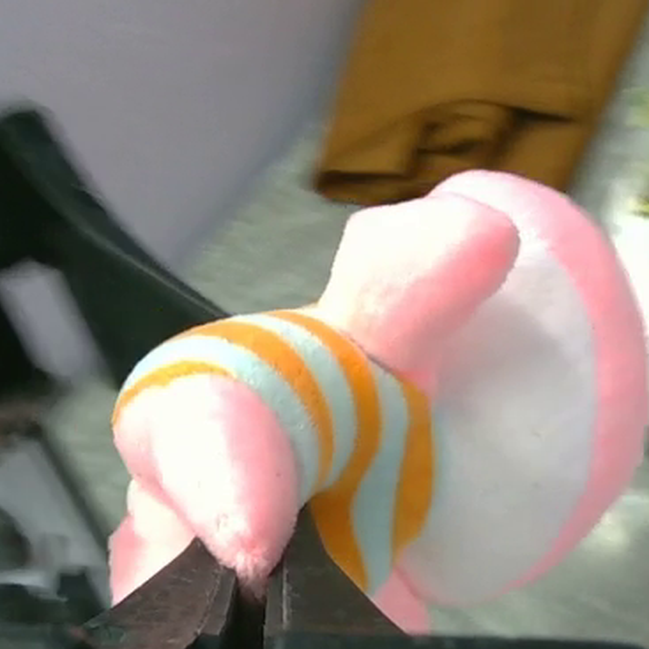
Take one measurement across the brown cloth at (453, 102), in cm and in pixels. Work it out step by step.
Physical size ≈ 21.3 cm
Endpoints: (336, 102), (605, 102)
Size in pixels = 605 - 336 = 269 px
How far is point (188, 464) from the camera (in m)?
0.11
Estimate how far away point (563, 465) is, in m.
0.16
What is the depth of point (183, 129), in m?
0.63
